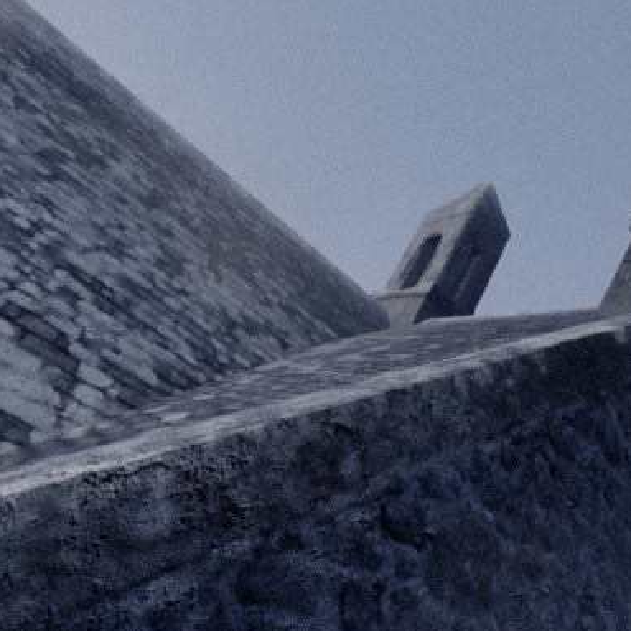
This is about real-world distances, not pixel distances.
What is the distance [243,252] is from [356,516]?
5.72 m

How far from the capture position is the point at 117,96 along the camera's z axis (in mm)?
8014

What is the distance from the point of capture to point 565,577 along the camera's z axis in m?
2.53

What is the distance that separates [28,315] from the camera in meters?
4.07

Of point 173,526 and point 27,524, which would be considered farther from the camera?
point 173,526

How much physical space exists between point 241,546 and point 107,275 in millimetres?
3810

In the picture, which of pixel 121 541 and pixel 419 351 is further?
pixel 419 351

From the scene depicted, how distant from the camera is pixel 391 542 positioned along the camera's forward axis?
196cm

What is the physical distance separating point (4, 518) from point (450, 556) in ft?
5.12

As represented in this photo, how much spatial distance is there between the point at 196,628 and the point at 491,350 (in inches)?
72.7

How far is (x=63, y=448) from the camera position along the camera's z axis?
311 cm

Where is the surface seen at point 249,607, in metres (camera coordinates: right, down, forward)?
(-0.19, 0.90, 1.67)

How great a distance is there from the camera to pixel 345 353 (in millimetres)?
5586

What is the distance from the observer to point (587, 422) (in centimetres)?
265

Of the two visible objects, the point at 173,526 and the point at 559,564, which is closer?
the point at 173,526

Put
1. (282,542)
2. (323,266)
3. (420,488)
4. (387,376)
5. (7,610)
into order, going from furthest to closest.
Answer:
1. (323,266)
2. (387,376)
3. (420,488)
4. (282,542)
5. (7,610)

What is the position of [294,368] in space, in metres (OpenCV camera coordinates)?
(-0.17, 0.50, 5.03)

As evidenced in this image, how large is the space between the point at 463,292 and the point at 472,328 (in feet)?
14.3

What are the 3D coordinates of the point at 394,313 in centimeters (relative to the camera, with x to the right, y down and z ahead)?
(155, -2, 992)

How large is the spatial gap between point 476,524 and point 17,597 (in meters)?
1.64

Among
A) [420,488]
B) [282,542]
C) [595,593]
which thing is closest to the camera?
[282,542]

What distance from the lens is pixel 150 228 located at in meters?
6.01

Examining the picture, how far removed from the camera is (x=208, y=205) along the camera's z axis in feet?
25.0
